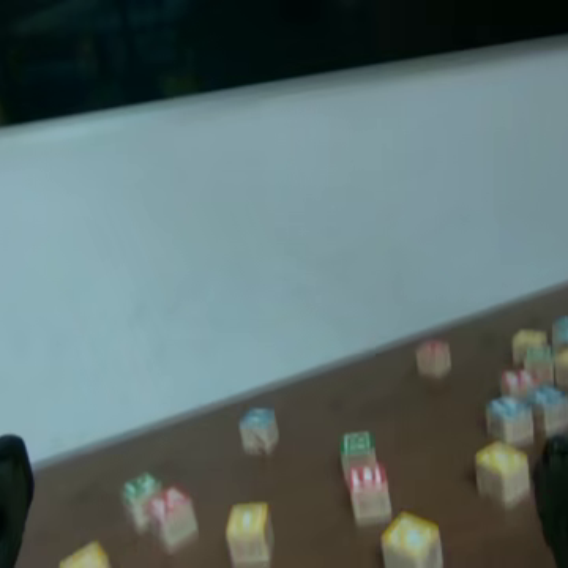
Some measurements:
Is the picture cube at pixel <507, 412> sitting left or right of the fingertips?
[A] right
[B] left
A
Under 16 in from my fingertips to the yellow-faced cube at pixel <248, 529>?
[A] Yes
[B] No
A
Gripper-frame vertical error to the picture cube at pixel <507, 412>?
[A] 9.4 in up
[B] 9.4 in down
B
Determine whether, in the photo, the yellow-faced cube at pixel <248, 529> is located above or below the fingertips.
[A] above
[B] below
B
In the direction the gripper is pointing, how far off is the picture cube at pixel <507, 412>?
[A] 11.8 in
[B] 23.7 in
A
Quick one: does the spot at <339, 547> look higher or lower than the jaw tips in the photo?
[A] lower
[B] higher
A
